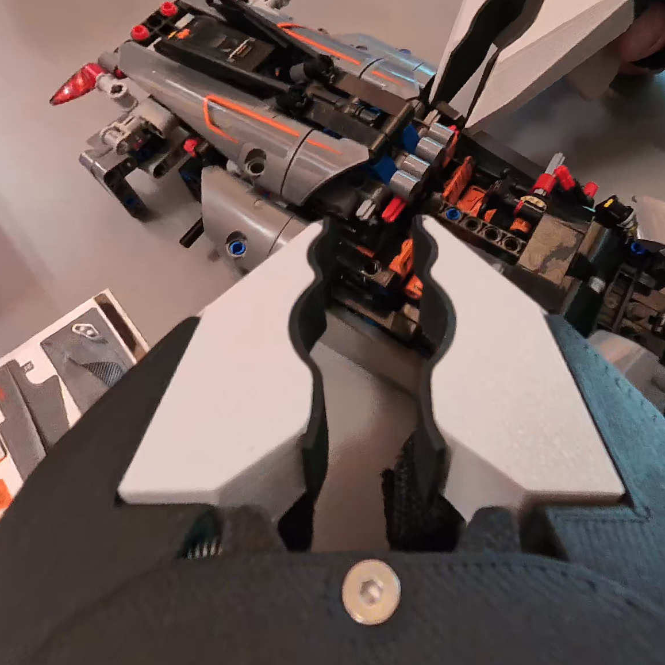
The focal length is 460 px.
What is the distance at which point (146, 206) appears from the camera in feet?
0.699

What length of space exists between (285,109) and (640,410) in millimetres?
135

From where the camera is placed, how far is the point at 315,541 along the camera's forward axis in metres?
0.169

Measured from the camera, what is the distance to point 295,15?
24.8 centimetres

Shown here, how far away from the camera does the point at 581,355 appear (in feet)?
0.267

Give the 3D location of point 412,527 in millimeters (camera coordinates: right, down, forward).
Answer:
(28, 64, 164)

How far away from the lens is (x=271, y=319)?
0.095m

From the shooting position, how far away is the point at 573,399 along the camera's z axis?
7.4cm

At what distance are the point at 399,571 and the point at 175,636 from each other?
0.023 m

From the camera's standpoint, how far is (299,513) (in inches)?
6.74

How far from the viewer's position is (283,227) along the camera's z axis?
151mm

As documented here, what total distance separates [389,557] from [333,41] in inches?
6.73

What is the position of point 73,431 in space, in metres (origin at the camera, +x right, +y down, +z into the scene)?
(-0.039, 0.014, 0.077)

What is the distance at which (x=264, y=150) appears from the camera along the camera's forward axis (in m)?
0.148

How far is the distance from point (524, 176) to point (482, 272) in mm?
85

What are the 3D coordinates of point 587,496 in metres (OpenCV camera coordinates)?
(0.035, 0.022, 0.063)
